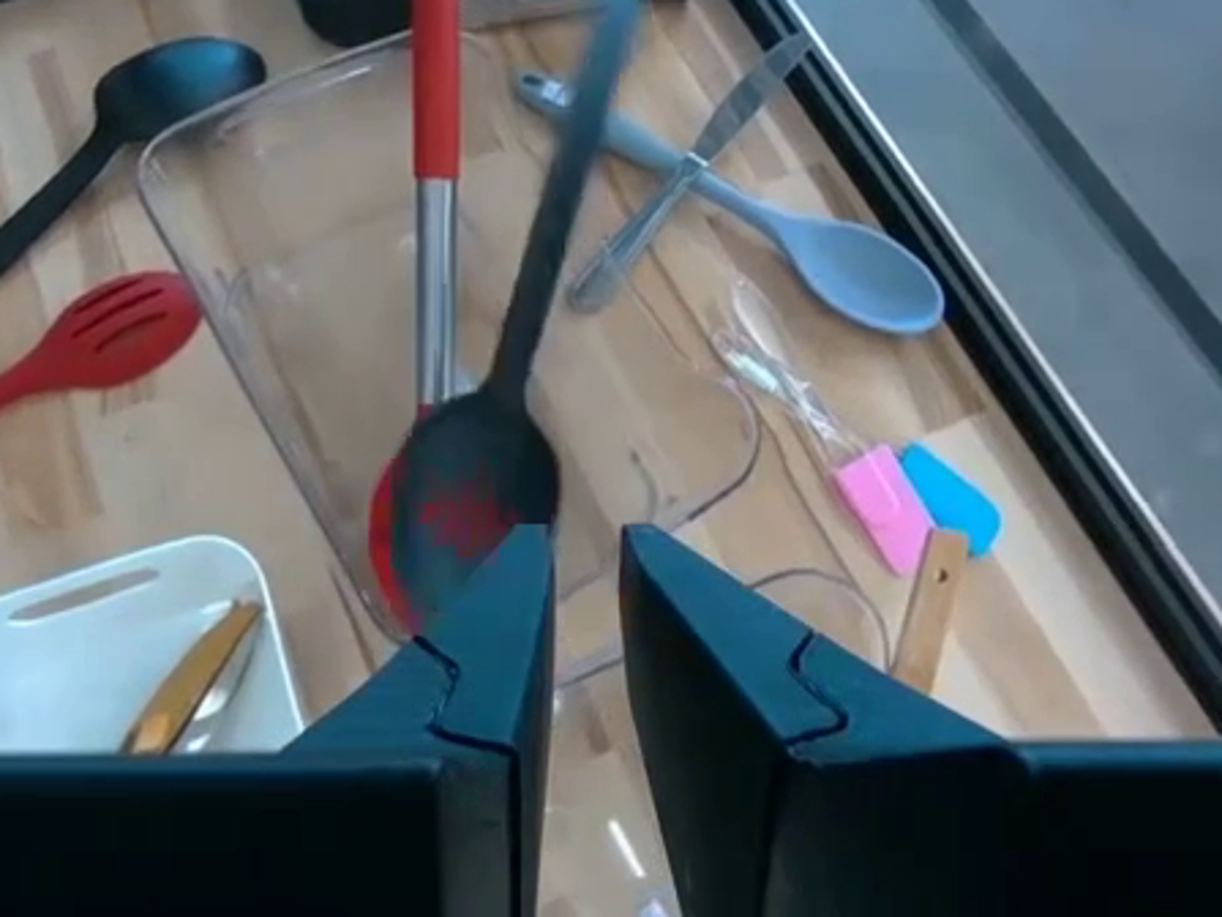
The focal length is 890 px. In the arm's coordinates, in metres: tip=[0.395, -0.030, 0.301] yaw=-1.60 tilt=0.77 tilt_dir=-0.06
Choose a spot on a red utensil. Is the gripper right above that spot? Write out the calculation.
Red utensil: pixel (124, 328)
Where the gripper would land: (521, 741)
Offset right in the picture ≈ -0.199 m
Offset up in the picture ≈ 0.190 m
Picture right, in the arm's axes = (cos(yaw), sin(yaw)) = (cos(-1.60), sin(-1.60)) = (-0.029, -1.000)
Picture up, in the arm's axes = (-sin(yaw), cos(yaw)) = (1.000, -0.029)
Move = offset right × picture right + offset up × picture up = -0.199 × (-0.029, -1.000) + 0.190 × (1.000, -0.029) = (0.196, 0.193) m
Target = tip + move = (0.395, -0.030) + (0.196, 0.193) = (0.591, 0.163) m
Length of the move = √(0.196² + 0.193²) = 0.275 m
Lined up (within 0.02 m)? 0.275 ≥ 0.02, so no
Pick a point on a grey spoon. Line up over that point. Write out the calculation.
Grey spoon: pixel (863, 274)
Where the gripper would land: (521, 741)
Offset right in the picture ≈ 0.186 m
Offset up in the picture ≈ 0.240 m
Picture right, in the arm's axes = (cos(yaw), sin(yaw)) = (cos(-1.60), sin(-1.60)) = (-0.029, -1.000)
Picture up, in the arm's axes = (-sin(yaw), cos(yaw)) = (1.000, -0.029)
Move = offset right × picture right + offset up × picture up = 0.186 × (-0.029, -1.000) + 0.240 × (1.000, -0.029) = (0.235, -0.193) m
Target = tip + move = (0.395, -0.030) + (0.235, -0.193) = (0.630, -0.223) m
Length of the move = √(0.235² + (-0.193)²) = 0.304 m
Already lined up (within 0.02 m)? 0.304 ≥ 0.02, so no
